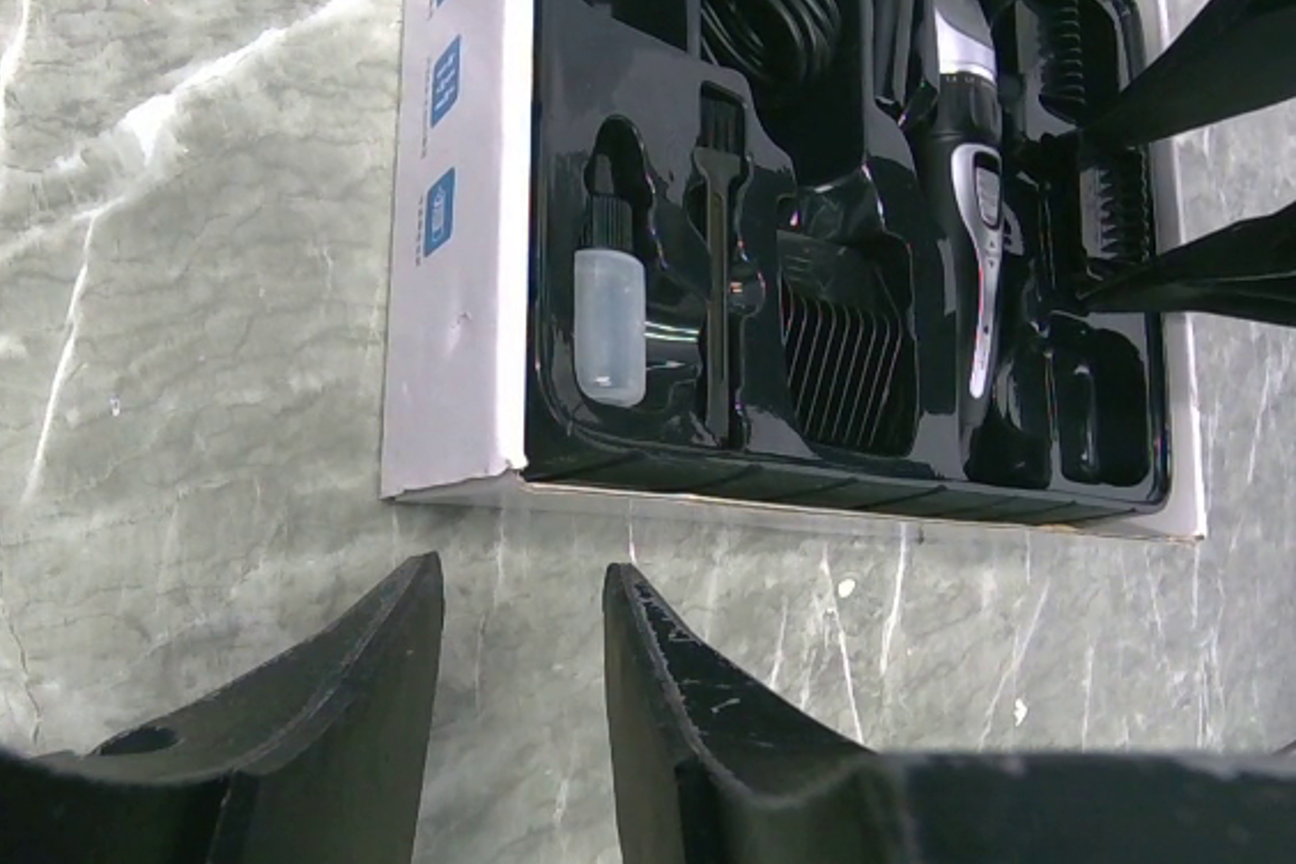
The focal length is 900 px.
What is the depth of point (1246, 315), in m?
0.26
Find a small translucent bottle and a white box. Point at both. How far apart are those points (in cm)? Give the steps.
Small translucent bottle: at (610, 272), depth ≈ 18.6 cm
White box: at (460, 226), depth ≈ 18.0 cm
Gap across the image ≈ 3.1 cm
Depth gap = 18.6 − 18.0 = 0.6 cm
Straight-line distance = √(gap across the image² + depth gap²) = √(3.1² + 0.6²) = 3.2 cm
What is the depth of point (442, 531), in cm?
21.8
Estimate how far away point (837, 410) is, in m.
0.23
